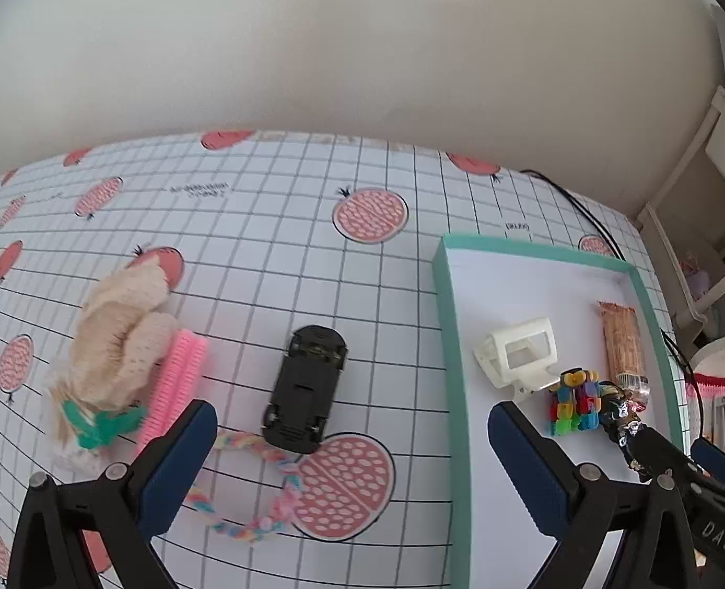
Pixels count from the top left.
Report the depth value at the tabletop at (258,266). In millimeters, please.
235
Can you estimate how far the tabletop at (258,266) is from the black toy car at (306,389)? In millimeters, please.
110
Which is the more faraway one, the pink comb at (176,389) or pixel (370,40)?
pixel (370,40)
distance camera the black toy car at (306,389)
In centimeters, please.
16.8
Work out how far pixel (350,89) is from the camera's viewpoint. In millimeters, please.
354
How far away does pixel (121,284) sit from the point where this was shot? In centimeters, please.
16.4
